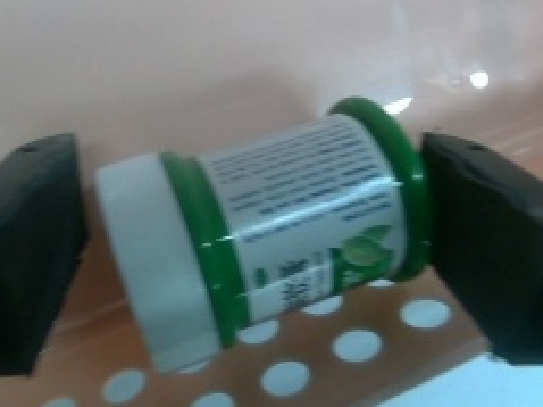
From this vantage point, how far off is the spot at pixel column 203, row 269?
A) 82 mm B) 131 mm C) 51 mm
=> A) 82 mm
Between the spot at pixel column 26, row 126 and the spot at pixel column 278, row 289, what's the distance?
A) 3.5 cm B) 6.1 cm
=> B) 6.1 cm
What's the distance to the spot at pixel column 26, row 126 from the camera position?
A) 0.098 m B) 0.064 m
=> A) 0.098 m
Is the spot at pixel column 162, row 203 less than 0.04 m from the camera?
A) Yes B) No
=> B) No
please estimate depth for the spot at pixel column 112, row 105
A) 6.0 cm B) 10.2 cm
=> B) 10.2 cm
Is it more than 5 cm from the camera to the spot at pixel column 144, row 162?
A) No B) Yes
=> B) Yes
